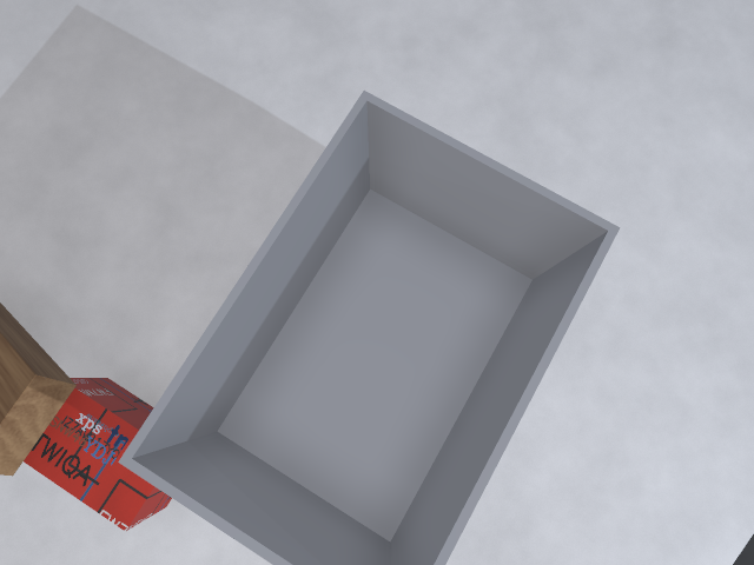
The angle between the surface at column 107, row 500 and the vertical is 90°.
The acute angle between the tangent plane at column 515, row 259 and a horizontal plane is 90°.
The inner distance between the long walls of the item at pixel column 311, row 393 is 15.8 cm.
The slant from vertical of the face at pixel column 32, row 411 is 28°.
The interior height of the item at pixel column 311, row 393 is 13.8 cm.
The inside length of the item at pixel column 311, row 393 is 23.5 cm.
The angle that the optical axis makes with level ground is 79°.
